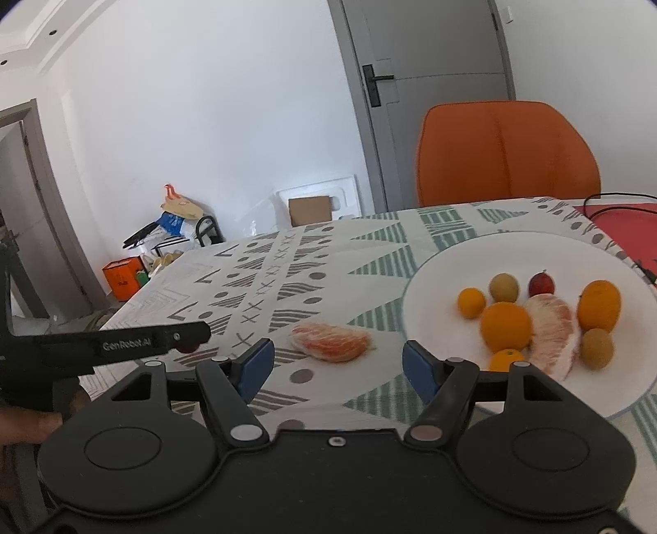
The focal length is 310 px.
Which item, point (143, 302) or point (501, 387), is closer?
point (501, 387)

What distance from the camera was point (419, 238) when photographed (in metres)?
0.357

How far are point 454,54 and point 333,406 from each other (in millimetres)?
1652

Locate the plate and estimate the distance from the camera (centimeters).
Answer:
(435,287), 23.2 centimeters

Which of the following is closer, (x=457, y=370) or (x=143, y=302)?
(x=457, y=370)

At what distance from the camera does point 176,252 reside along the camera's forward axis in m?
1.776

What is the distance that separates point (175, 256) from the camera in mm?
1779

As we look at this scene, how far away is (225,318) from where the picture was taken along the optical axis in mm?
297

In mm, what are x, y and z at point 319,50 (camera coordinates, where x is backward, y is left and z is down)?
(-1265, 95, -1126)

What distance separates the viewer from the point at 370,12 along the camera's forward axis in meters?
1.121

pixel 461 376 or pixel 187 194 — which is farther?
pixel 187 194

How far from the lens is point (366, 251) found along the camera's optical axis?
0.364 meters

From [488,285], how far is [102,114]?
2.463 meters

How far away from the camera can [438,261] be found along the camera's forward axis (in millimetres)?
248

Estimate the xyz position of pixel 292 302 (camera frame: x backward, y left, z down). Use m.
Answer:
(-0.305, 0.045, 0.031)

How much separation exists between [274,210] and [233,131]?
0.538m

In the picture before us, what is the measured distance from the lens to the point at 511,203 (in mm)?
403

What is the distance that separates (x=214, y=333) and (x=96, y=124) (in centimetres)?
235.1
